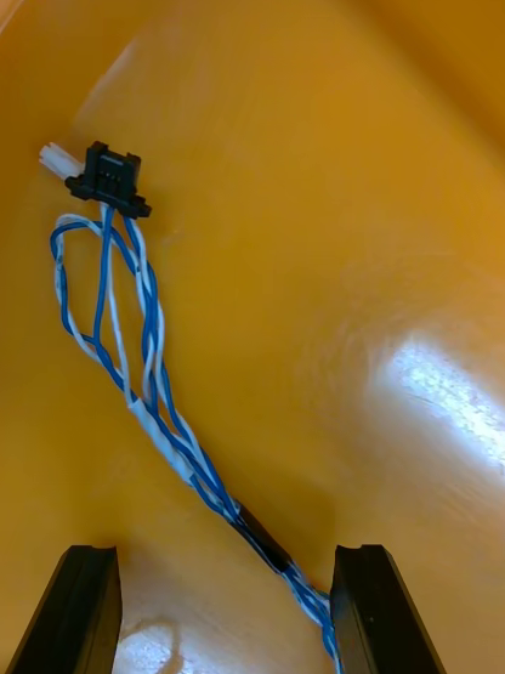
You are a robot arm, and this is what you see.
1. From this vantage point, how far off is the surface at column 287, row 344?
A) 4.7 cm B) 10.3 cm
B) 10.3 cm
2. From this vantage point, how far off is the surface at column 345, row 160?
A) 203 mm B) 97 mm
B) 97 mm
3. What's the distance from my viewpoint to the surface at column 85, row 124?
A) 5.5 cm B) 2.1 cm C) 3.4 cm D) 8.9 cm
D) 8.9 cm
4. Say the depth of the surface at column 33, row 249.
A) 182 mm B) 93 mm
B) 93 mm
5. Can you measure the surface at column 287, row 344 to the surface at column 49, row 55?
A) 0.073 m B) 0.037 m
A) 0.073 m
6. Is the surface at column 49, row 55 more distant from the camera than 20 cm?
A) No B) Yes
A) No
